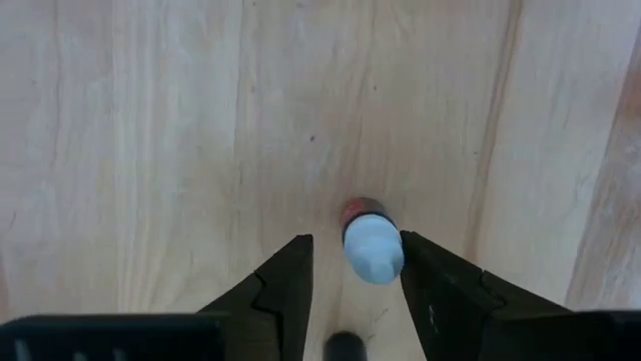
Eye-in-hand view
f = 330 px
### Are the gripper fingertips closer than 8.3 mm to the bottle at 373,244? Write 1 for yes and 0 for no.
0

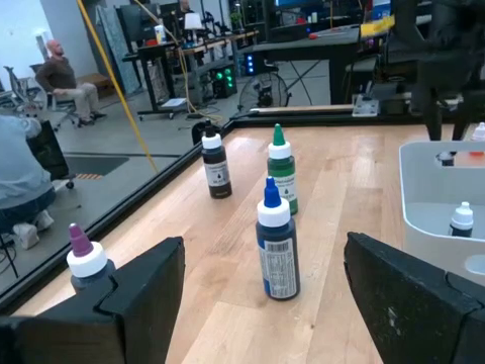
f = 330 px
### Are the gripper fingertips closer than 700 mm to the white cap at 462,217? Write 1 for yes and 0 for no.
1

